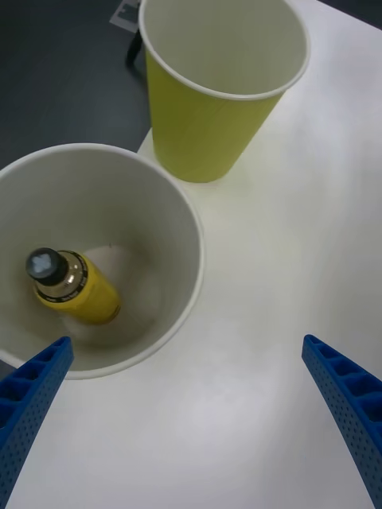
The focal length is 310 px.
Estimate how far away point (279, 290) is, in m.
0.525
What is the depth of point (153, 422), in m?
0.439
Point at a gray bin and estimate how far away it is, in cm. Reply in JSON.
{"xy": [155, 219], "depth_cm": 37.4}
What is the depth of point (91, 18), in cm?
158.7
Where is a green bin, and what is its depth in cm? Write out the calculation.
Position in the image: (202, 134)
Endpoints: (148, 91), (286, 91)
Size in the image = 286 − 148 = 138 px
Actual size ≈ 17.9 cm
Distance from the camera = focal length × actual size ÷ size in the image = 310 × 17.9 ÷ 138 = 40.2 cm
